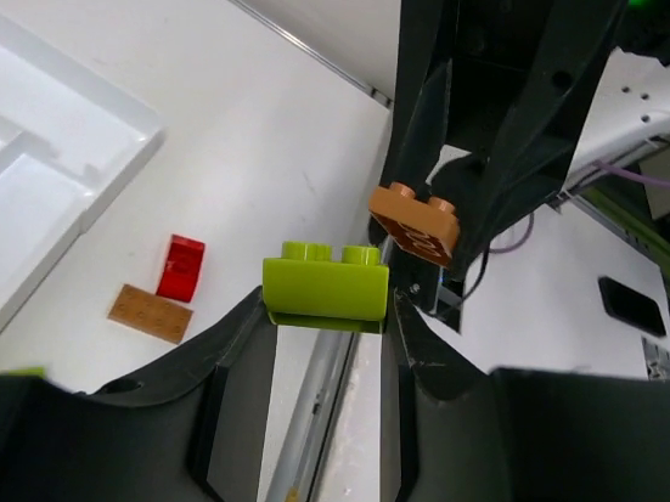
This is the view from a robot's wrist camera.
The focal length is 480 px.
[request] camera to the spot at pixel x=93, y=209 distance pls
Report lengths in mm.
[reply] around 413 millimeters
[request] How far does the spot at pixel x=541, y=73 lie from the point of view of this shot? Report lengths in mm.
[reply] around 169 millimeters
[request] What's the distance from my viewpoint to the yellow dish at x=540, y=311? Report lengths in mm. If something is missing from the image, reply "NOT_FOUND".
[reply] NOT_FOUND
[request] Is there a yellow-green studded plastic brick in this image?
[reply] yes
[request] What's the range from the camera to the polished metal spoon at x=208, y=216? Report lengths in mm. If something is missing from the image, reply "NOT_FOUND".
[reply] NOT_FOUND
